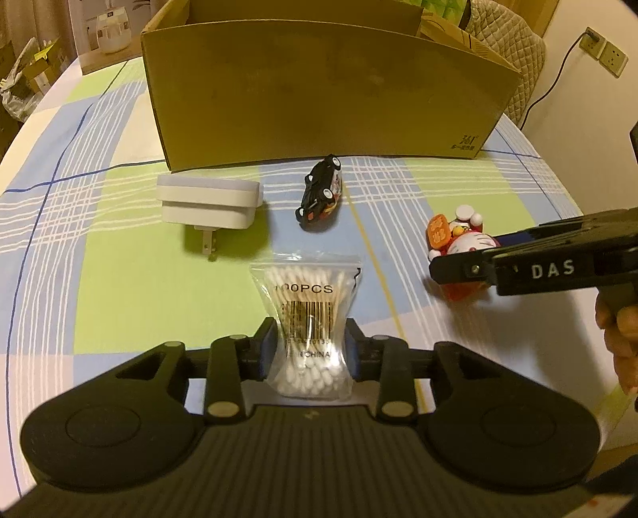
Question: How much is the distance from the box at (319, 100) to the white plug at (207, 203)? In cm, please.
Answer: 11.8 cm

Question: Which sits in front relative to the camera, the white plug or the toy car?
Answer: the white plug

Question: To pick up the toy car, how wide is it across? In cm, please.
Answer: 2.7 cm

Question: Identify the one closer to the camera: the swab bag or the box.
Answer: the swab bag

